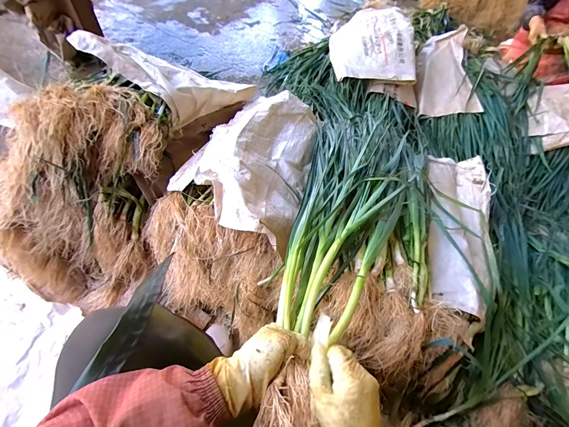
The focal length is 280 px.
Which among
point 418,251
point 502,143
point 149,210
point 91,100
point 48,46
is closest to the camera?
point 418,251

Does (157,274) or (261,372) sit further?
(157,274)

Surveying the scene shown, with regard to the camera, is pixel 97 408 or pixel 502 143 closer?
pixel 97 408

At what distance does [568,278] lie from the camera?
79.1 centimetres

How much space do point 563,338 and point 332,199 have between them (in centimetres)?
69.4

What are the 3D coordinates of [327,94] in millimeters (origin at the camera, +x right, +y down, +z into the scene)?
(172, -477, 1126)

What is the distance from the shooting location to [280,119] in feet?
2.624

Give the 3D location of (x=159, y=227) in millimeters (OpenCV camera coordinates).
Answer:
(-289, 33, 646)

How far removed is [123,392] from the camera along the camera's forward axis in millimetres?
291

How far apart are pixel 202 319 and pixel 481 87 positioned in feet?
4.419

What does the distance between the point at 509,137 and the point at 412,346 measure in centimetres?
101.5

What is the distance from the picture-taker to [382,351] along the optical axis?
1.599 feet

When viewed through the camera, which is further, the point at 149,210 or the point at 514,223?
the point at 514,223

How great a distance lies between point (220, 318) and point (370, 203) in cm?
50.5

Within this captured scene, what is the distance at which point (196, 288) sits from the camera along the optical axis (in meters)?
0.658

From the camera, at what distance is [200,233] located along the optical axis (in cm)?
60.0

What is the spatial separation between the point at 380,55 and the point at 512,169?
2.170ft

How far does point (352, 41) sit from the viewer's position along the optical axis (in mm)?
1159

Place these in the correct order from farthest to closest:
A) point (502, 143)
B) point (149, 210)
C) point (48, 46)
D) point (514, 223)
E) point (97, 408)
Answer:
1. point (48, 46)
2. point (502, 143)
3. point (514, 223)
4. point (149, 210)
5. point (97, 408)

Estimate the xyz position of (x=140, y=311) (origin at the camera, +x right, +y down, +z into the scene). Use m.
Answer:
(-0.185, 0.125, 0.359)

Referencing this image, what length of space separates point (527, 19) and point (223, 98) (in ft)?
5.364

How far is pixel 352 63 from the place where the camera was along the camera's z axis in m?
1.081

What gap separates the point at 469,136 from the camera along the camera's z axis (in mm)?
1074
